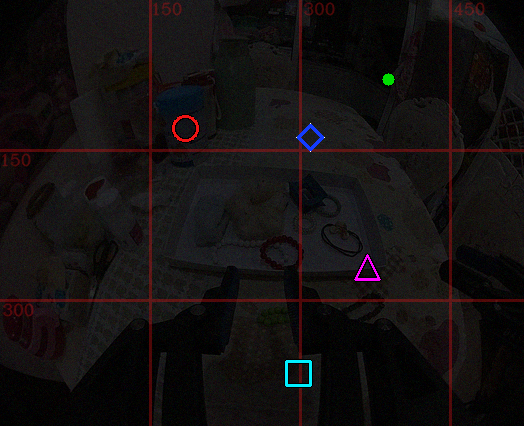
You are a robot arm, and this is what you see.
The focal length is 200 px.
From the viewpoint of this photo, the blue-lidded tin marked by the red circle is 358 mm away.
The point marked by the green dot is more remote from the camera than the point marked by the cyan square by 1633 mm.
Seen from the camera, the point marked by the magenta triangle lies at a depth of 293 mm.
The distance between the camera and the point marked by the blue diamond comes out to 540 mm.
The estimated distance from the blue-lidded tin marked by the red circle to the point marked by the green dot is 2950 mm.
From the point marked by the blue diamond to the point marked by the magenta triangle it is 403 mm.
